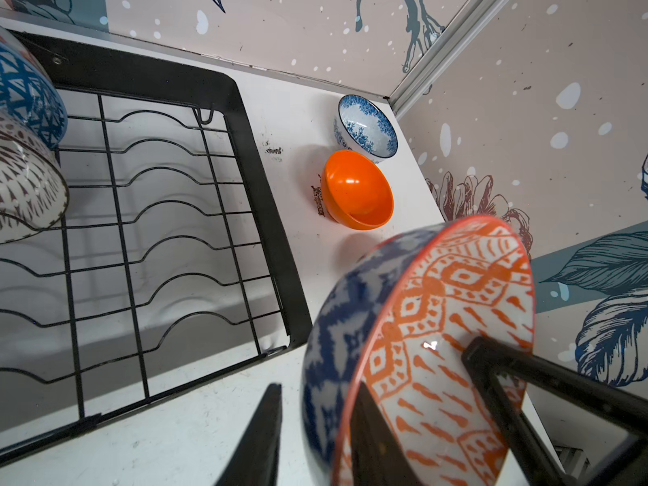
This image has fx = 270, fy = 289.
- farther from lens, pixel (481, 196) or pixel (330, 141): Pixel (481, 196).
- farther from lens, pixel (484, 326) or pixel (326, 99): Pixel (326, 99).
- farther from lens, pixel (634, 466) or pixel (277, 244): Pixel (277, 244).
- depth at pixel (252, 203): 11.9 inches.
